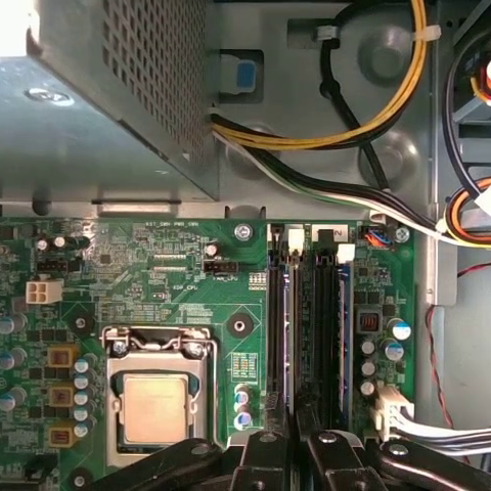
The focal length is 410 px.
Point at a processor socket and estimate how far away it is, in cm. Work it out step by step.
Position in the image: (155, 404)
Edge pixels: (154, 373), (154, 445)
Span in the image = 445 - 373 = 72 px
Real span ≈ 3.3 cm
Distance = focal length × real span / span in the image = 410 × 3.3 / 72 = 18.8 cm
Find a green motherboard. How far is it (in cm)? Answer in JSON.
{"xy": [175, 266], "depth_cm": 18.9}
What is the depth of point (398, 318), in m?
0.182
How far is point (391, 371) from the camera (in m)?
0.179
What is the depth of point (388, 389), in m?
0.174
